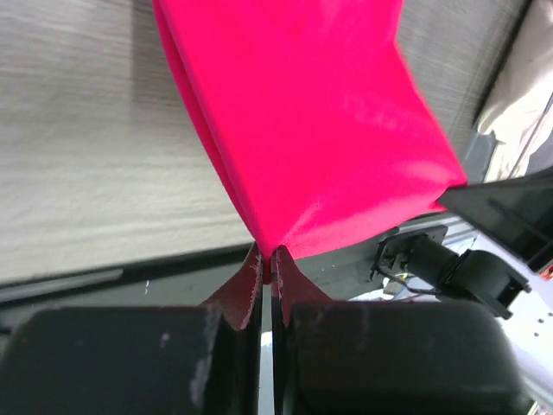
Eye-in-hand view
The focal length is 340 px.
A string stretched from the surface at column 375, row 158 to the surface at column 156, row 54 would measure 6 inches.
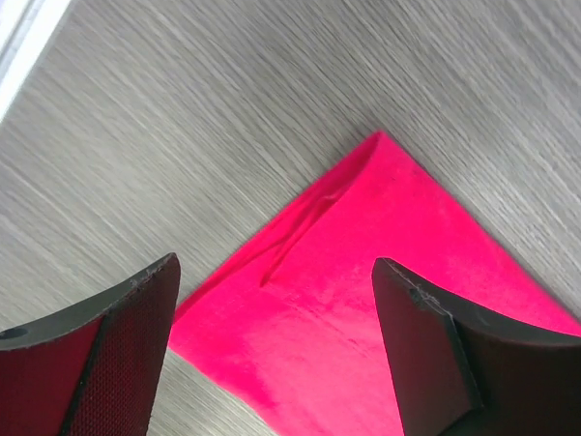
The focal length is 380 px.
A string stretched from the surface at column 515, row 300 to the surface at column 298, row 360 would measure 5 inches.
